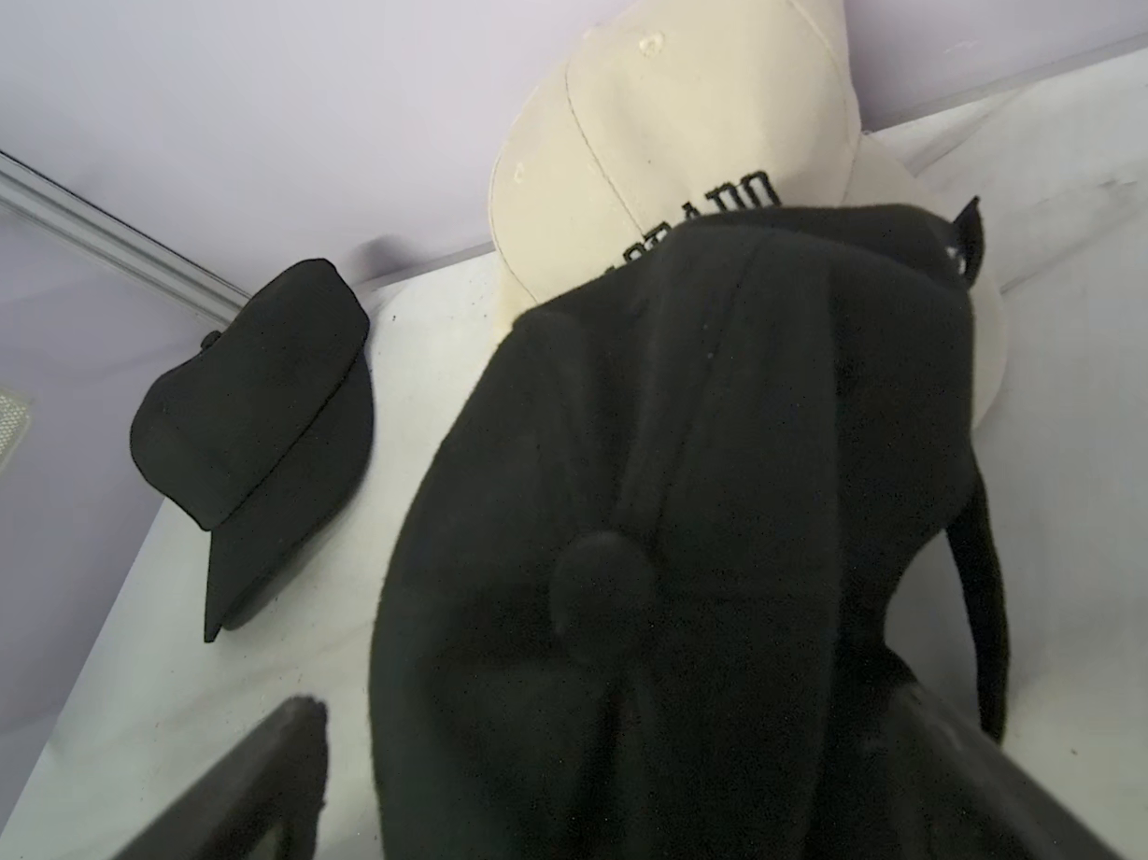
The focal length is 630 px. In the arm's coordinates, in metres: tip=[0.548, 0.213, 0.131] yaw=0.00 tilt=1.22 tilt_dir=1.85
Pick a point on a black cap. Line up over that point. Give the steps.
Black cap: pixel (252, 425)
Spot straight below the gripper: (856, 800)
Gap right in the image: about -0.328 m
Gap up in the image: about 0.204 m
Image right, in the arm's axes = (cos(yaw), sin(yaw)) = (cos(0.00), sin(0.00)) = (1.000, 0.000)
Image up, in the arm's axes = (-sin(yaw), cos(yaw)) = (0.000, 1.000)
Move = gap right * image right + gap up * image up = -0.328 * (1.000, 0.000) + 0.204 * (0.000, 1.000) = (-0.328, 0.204) m
Goal = tip + move = (0.548, 0.213) + (-0.328, 0.204) = (0.220, 0.417) m
Length of the move = sqrt((-0.328)^2 + 0.204^2) = 0.386 m
Lined up already (within 0.02 m)? 0.386 >= 0.02, so no
